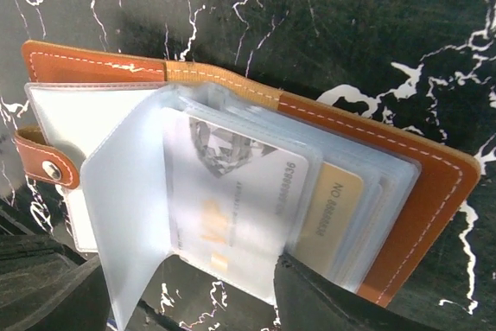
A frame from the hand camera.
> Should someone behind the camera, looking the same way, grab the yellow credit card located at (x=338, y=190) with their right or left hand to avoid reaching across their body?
right
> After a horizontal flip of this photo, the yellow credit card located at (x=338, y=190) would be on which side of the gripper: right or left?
left
